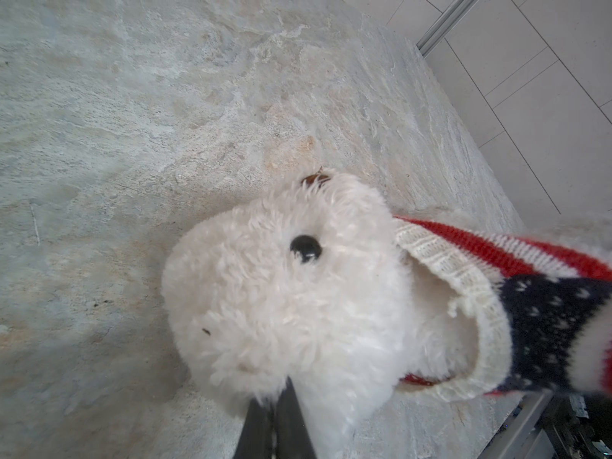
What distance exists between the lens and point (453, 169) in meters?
0.521

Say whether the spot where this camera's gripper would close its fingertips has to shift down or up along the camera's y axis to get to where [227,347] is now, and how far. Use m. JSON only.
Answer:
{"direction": "up", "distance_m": 0.019}

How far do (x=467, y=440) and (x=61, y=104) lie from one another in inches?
16.32

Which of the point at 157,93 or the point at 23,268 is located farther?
the point at 157,93

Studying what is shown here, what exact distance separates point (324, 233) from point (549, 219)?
74.0cm

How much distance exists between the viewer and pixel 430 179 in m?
0.444

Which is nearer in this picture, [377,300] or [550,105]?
[377,300]

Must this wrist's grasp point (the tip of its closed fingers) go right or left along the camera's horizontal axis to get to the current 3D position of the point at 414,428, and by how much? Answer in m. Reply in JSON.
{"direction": "right", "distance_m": 0.101}

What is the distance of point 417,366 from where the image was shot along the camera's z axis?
0.115 m

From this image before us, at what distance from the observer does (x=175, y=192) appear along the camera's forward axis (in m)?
0.178

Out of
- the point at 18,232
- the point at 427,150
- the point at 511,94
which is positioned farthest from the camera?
the point at 511,94

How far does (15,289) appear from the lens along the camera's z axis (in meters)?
0.107

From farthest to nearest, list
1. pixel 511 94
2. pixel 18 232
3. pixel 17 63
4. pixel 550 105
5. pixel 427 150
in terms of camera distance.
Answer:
pixel 511 94 > pixel 550 105 > pixel 427 150 > pixel 17 63 > pixel 18 232

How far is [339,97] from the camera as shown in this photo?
388 mm

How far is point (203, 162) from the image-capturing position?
0.203 meters

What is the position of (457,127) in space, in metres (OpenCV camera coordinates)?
(0.339, -0.215, 0.650)

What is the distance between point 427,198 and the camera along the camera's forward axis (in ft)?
1.340

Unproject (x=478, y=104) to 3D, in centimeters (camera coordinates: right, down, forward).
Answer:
(42.5, -29.1, 72.8)

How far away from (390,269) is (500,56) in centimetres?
81.9

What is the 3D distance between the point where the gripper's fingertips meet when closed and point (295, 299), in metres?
0.033

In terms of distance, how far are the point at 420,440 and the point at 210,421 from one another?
0.177m

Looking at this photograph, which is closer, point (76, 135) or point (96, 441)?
point (96, 441)

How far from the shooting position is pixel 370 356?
0.326ft

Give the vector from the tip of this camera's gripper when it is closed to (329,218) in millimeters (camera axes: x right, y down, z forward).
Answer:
(22, -60, 19)

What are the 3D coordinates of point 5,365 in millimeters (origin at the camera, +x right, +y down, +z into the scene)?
(-135, 57, 95)

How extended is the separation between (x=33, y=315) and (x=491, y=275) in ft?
0.690
